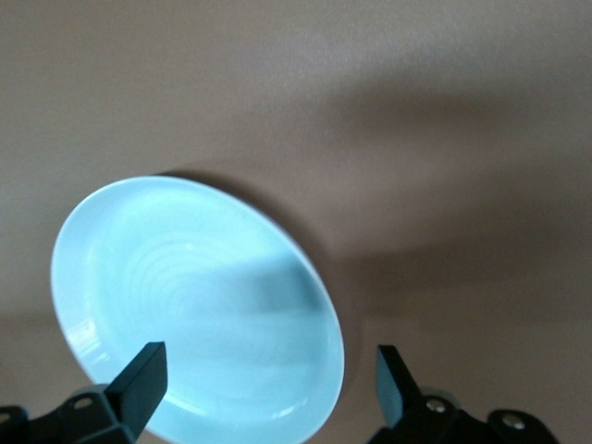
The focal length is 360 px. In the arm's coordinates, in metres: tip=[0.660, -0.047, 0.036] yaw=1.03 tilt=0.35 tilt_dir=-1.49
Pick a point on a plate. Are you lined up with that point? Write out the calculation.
Plate: pixel (161, 258)
Where the gripper would land: (296, 312)
Offset right in the picture ≈ -0.084 m
Offset up in the picture ≈ 0.022 m
Picture right, in the arm's axes = (cos(yaw), sin(yaw)) = (cos(1.03), sin(1.03)) = (0.515, 0.857)
Picture up, in the arm's axes = (-sin(yaw), cos(yaw)) = (-0.857, 0.515)
Move = offset right × picture right + offset up × picture up = -0.084 × (0.515, 0.857) + 0.022 × (-0.857, 0.515) = (-0.062, -0.061) m
New position = tip + move = (0.660, -0.047) + (-0.062, -0.061) = (0.598, -0.108) m
Length of the move = √((-0.062)² + (-0.061)²) = 0.087 m
Lined up (within 0.02 m)? 0.087 ≥ 0.02, so no
